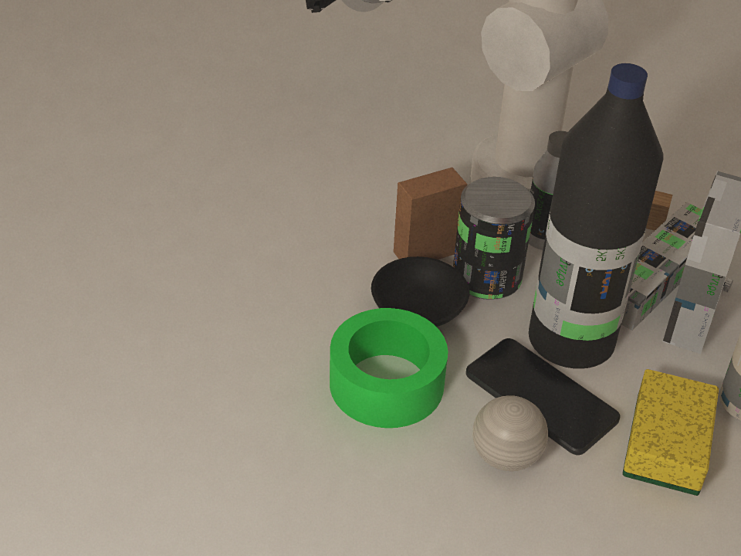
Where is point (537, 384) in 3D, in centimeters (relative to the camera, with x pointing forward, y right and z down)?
(110.9, 16.0, 10.2)

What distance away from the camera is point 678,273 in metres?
1.211

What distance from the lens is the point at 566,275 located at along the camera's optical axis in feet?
3.499

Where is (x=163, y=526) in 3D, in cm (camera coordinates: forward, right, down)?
(98.6, -17.6, 21.1)

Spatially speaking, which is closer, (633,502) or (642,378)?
(633,502)

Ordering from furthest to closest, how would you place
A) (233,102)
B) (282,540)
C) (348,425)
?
(233,102) → (348,425) → (282,540)

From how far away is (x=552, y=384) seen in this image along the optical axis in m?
1.110

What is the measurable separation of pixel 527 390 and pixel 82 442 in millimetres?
416

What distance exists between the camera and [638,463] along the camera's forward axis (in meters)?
1.024

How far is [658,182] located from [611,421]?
0.393 metres

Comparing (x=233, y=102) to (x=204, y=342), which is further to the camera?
(x=233, y=102)

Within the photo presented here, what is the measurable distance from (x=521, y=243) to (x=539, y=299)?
71 mm

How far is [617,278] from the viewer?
3.481ft

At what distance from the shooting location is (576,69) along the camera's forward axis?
1538 millimetres

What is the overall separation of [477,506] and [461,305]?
0.230 m

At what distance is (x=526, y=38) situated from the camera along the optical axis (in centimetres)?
117.5

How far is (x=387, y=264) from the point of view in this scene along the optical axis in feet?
3.932
